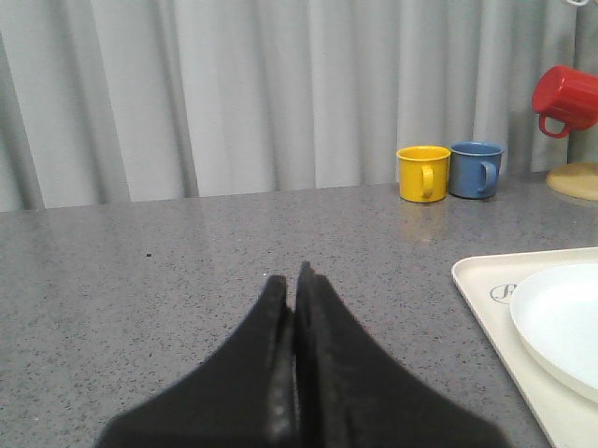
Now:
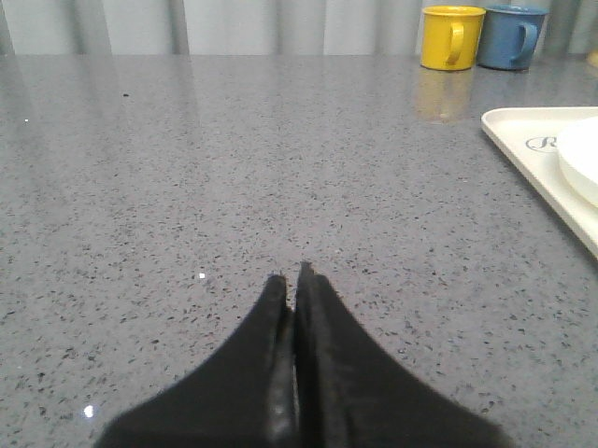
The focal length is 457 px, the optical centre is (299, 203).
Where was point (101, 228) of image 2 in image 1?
hidden
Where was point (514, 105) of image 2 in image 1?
[481, 244]
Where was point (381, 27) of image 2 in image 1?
[364, 162]
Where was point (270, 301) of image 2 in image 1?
on the gripper
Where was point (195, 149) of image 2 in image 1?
[213, 320]
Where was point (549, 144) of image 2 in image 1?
[510, 292]
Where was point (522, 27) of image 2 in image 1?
[483, 166]
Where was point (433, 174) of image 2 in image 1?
[413, 335]
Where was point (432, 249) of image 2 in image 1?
hidden
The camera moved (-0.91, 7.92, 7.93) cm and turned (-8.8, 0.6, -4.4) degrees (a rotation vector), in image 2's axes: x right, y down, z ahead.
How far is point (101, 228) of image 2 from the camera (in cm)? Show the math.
Match in image 1: hidden, so can't triangulate
Depth ≈ 26.6 cm
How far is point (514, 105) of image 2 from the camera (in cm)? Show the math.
Match in image 1: (481, 244)
Lens distortion: small
With the camera's turn undone = (481, 244) rotated by (8.8, -0.6, 4.4) degrees = (474, 187)
Disparity in y = 187 - 105 = 82 px
Pixels from centre = 187 - 203 = -16 px
Depth = (focal length * move down - pixels from centre * move ahead) / disparity = (457 * 7.92 - (-16) * 7.93) / 82 = (3619.44 - (-126.88)) / 82 = 3746.32 / 82 = 45.7 cm
